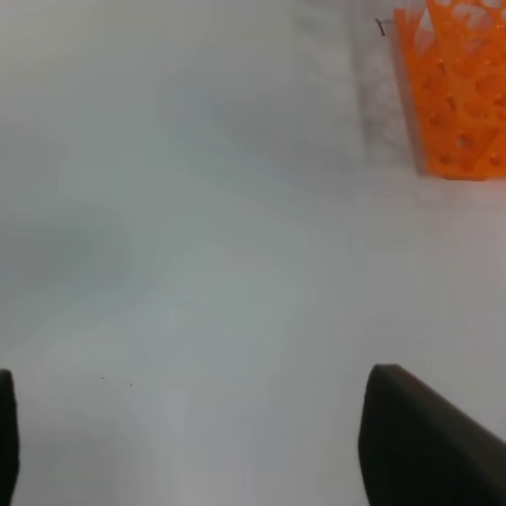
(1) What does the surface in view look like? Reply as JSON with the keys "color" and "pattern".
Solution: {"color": "pale grey or white", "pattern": "mostly plain"}
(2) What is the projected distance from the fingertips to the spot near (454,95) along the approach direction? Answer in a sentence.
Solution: The gripper's remaining advance to be level with the spot near (454,95) is 33.1 cm.
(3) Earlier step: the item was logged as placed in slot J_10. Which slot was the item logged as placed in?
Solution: Slot J_10
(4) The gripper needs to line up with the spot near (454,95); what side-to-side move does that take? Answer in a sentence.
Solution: Seen from the wrist camera, the spot near (454,95) is offset from the fingertips by 18.3 cm right.
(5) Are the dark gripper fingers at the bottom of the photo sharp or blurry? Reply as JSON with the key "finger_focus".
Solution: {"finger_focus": "blurry"}
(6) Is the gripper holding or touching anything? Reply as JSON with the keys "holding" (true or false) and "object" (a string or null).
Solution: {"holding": false, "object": null}
